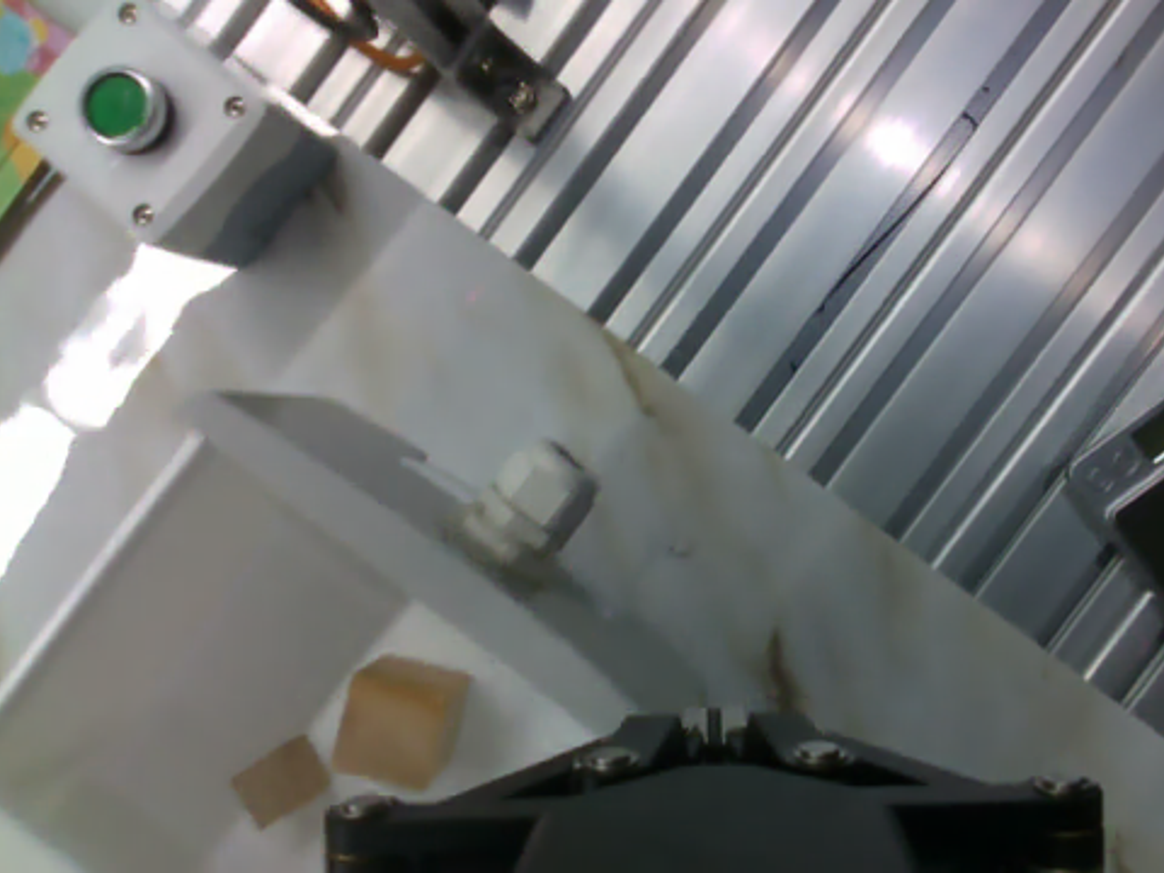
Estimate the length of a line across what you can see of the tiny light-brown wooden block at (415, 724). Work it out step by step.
Actual size ≈ 3.4 cm
Edges: (344, 708), (455, 734)
Size in the image = √((455 - 344)² + (734 - 708)²) = 114 px
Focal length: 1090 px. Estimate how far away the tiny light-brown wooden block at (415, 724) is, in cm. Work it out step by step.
Depth = focal length · actual size / size in the image = 1090 · 3.4 / 114 = 32.5 cm
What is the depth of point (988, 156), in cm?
47.0
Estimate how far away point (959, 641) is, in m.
0.468
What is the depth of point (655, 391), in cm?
46.9
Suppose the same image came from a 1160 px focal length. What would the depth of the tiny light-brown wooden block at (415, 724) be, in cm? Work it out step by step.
Depth = focal length · actual size / size in the image = 1160 · 3.4 / 114 = 34.6 cm
